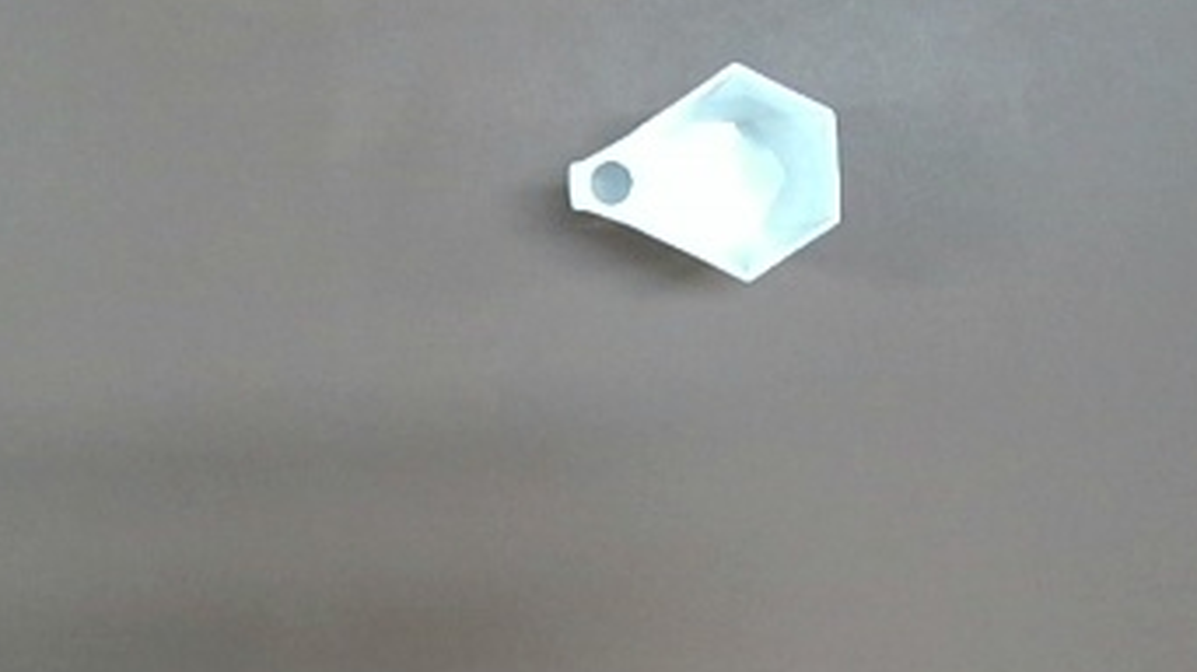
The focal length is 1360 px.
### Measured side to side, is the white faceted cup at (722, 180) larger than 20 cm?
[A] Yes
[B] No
[B] No

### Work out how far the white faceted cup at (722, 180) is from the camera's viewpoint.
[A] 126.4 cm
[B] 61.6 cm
[B] 61.6 cm

